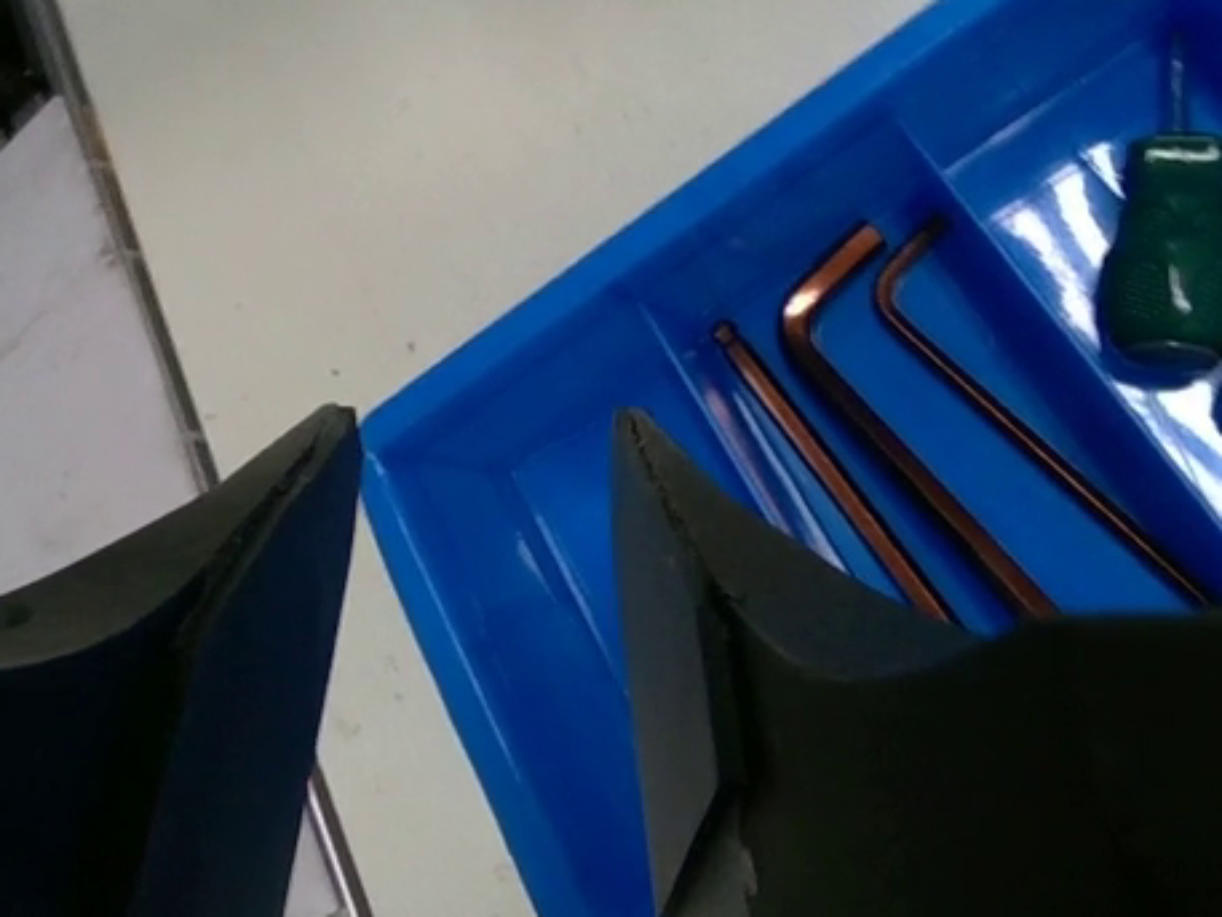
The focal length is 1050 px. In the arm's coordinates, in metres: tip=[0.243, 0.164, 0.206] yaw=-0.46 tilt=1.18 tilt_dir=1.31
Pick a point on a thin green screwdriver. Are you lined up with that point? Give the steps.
Thin green screwdriver: at (1177, 266)
Going straight down, the gripper lands at: (778, 511)
Offset right in the image ≈ 0.109 m
Offset up in the image ≈ 0.055 m
Image right, in the arm's axes = (cos(yaw), sin(yaw)) = (cos(-0.46), sin(-0.46)) = (0.896, -0.444)
Image up, in the arm's axes = (-sin(yaw), cos(yaw)) = (0.444, 0.896)
Move = offset right × image right + offset up × image up = 0.109 × (0.896, -0.444) + 0.055 × (0.444, 0.896) = (0.122, 0.001) m
Target = tip + move = (0.243, 0.164) + (0.122, 0.001) = (0.365, 0.165) m
Distance to move = √(0.122² + 0.001²) = 0.122 m
Lined up (within 0.02 m)? 0.122 ≥ 0.02, so no
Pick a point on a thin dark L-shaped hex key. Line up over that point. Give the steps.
Thin dark L-shaped hex key: at (886, 292)
Going straight down, the gripper lands at: (778, 511)
Offset right in the image ≈ 0.037 m
Offset up in the image ≈ 0.063 m
Image right, in the arm's axes = (cos(yaw), sin(yaw)) = (cos(-0.46), sin(-0.46)) = (0.896, -0.444)
Image up, in the arm's axes = (-sin(yaw), cos(yaw)) = (0.444, 0.896)
Move = offset right × image right + offset up × image up = 0.037 × (0.896, -0.444) + 0.063 × (0.444, 0.896) = (0.061, 0.040) m
Target = tip + move = (0.243, 0.164) + (0.061, 0.040) = (0.304, 0.204) m
Distance to move = √(0.061² + 0.040²) = 0.073 m
Lined up already (within 0.02 m)? 0.073 ≥ 0.02, so no
